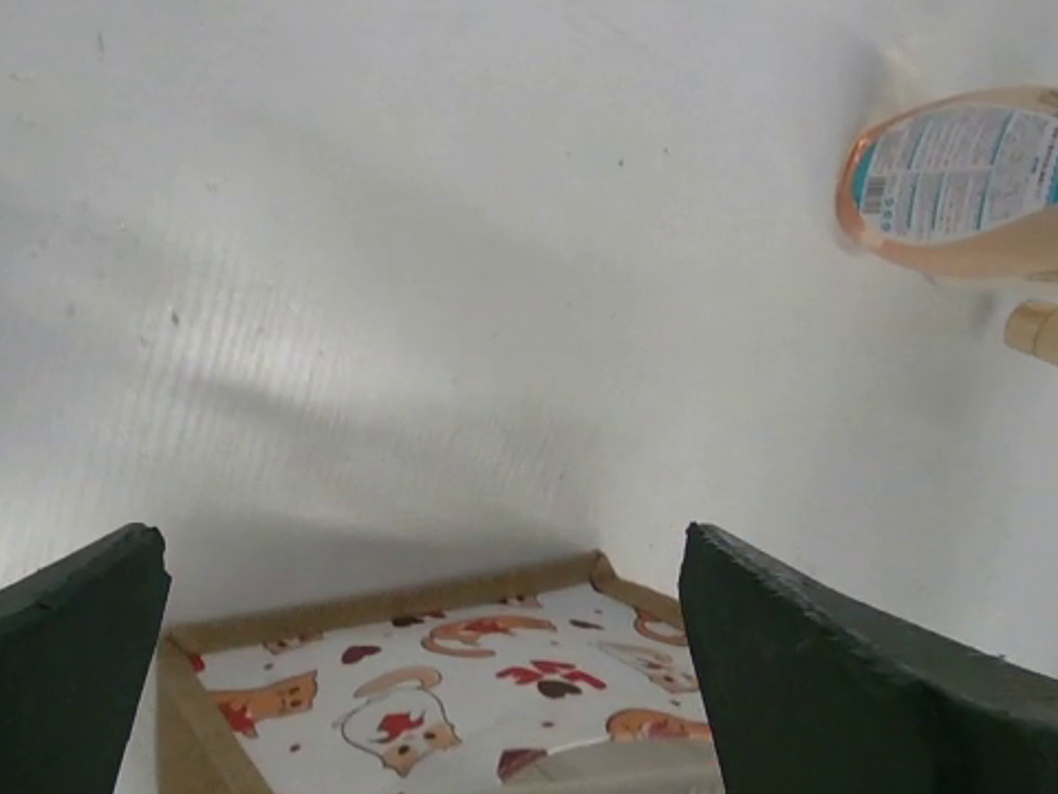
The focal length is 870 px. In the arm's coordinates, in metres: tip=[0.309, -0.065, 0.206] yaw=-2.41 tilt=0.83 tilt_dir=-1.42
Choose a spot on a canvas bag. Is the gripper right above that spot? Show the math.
Canvas bag: at (331, 733)
Spot straight below the gripper: (161, 387)
Offset right in the image ≈ 0.028 m
Offset up in the image ≈ -0.105 m
Image right, in the arm's axes = (cos(yaw), sin(yaw)) = (cos(-2.41), sin(-2.41)) = (-0.744, -0.668)
Image up, in the arm's axes = (-sin(yaw), cos(yaw)) = (0.668, -0.744)
Move = offset right × image right + offset up × image up = 0.028 × (-0.744, -0.668) + (-0.105) × (0.668, -0.744) = (-0.091, 0.059) m
New position = tip + move = (0.309, -0.065) + (-0.091, 0.059) = (0.218, -0.006) m
Length of the move = √((-0.091)² + 0.059²) = 0.108 m
Lined up (within 0.02 m)? 0.108 ≥ 0.02, so no
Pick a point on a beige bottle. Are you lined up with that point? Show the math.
Beige bottle: at (984, 184)
Spot straight below the gripper: (161, 387)
Offset right in the image ≈ 0.354 m
Offset up in the image ≈ 0.079 m
Image right, in the arm's axes = (cos(yaw), sin(yaw)) = (cos(-2.41), sin(-2.41)) = (-0.744, -0.668)
Image up, in the arm's axes = (-sin(yaw), cos(yaw)) = (0.668, -0.744)
Move = offset right × image right + offset up × image up = 0.354 × (-0.744, -0.668) + 0.079 × (0.668, -0.744) = (-0.211, -0.295) m
New position = tip + move = (0.309, -0.065) + (-0.211, -0.295) = (0.098, -0.360) m
Length of the move = √((-0.211)² + (-0.295)²) = 0.363 m
Lined up (within 0.02 m)? 0.363 ≥ 0.02, so no
